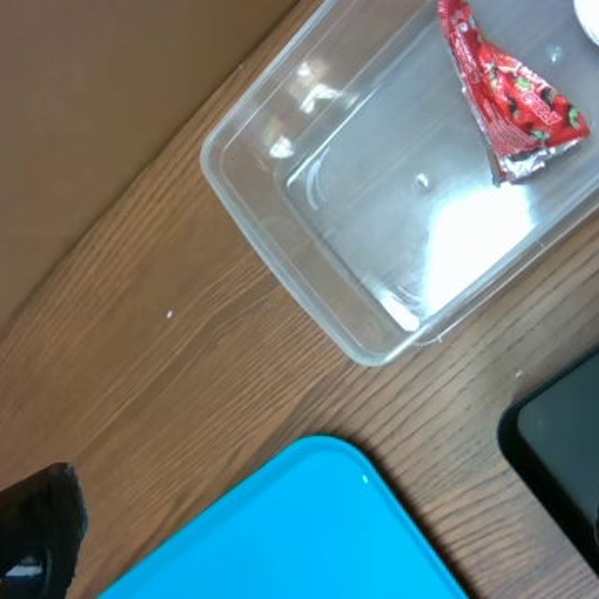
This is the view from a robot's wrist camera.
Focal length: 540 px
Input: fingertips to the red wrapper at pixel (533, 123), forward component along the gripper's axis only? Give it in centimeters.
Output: 30.4
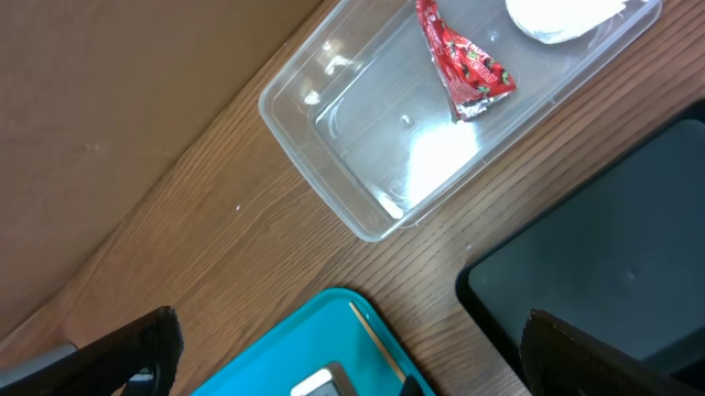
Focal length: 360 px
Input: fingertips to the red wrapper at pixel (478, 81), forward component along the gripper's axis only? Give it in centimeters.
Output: 30.4
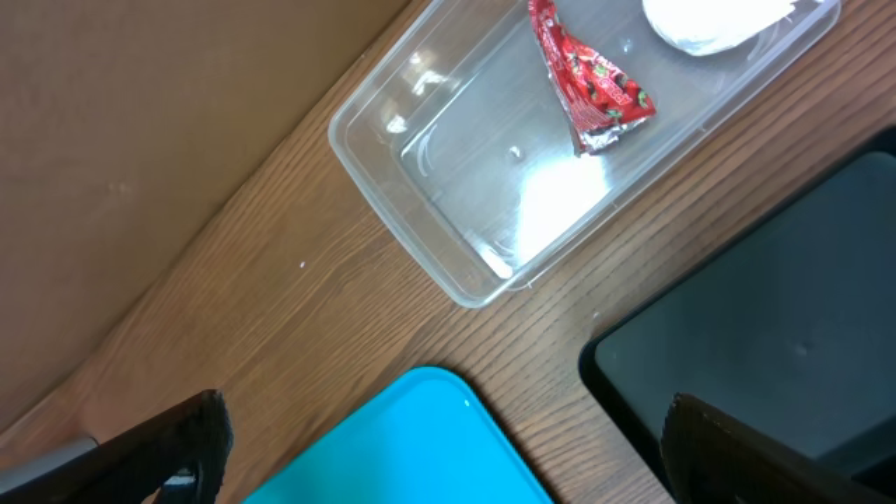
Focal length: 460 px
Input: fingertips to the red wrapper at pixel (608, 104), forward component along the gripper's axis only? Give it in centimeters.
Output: 30.4
